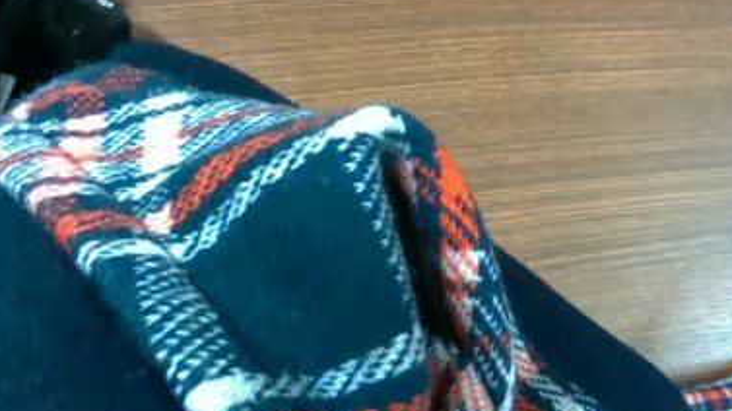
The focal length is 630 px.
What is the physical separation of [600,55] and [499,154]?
93mm

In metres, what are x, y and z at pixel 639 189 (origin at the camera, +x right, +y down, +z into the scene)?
(0.157, -0.010, 0.351)

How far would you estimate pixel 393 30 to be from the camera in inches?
14.31

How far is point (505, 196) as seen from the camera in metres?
0.341

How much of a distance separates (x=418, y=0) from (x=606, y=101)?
12.4 centimetres

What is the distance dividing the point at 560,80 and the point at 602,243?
0.098 metres

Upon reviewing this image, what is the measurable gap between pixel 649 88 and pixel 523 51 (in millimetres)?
80

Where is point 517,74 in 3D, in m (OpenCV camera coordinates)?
(0.087, -0.075, 0.364)

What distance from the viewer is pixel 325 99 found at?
34.7 cm

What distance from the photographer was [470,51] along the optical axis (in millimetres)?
365

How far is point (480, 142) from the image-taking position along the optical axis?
1.145 ft

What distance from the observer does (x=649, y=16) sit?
1.263 ft

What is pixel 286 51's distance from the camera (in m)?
0.353

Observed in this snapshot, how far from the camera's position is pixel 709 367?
1.065ft

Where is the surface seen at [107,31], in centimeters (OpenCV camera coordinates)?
(-12.0, -8.1, 31.4)

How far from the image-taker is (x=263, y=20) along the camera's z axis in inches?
14.04

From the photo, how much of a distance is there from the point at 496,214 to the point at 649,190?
0.094 m

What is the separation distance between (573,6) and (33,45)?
28.8 centimetres
